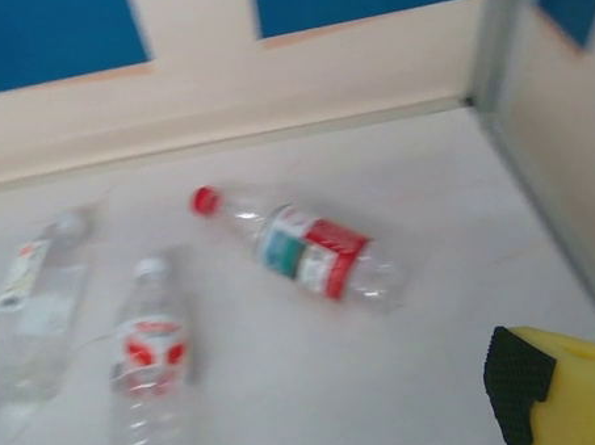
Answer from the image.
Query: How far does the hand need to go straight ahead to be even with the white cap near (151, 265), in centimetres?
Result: 33.0 centimetres.
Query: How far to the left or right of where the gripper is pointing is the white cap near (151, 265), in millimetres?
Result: Left: 82 millimetres.
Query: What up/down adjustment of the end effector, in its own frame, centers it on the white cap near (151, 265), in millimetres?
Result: Down: 238 millimetres.
